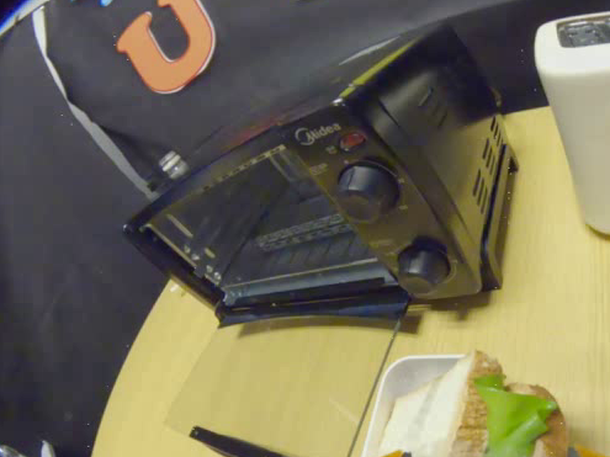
closer to camera (point (338,333) vs point (305,118)) = Point (305,118).
deeper of point (256,409) and point (275,57) = Point (275,57).
camera-to-point (364,312) distance = 321 mm.
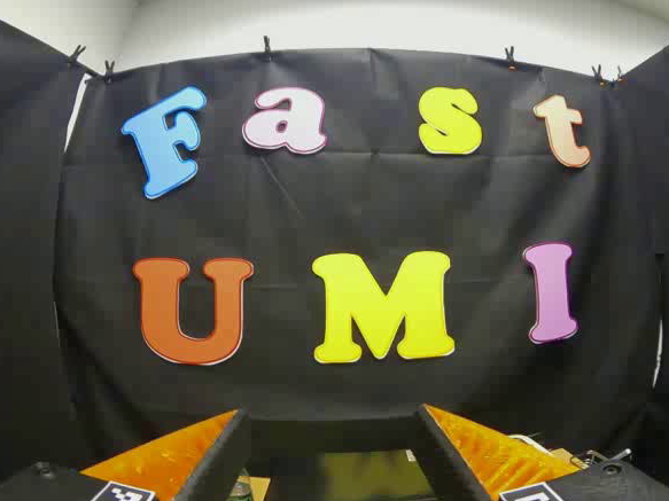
deeper of point (584,263) and point (40,173) = Point (584,263).
camera-to-point (328,384) distance = 780 mm.
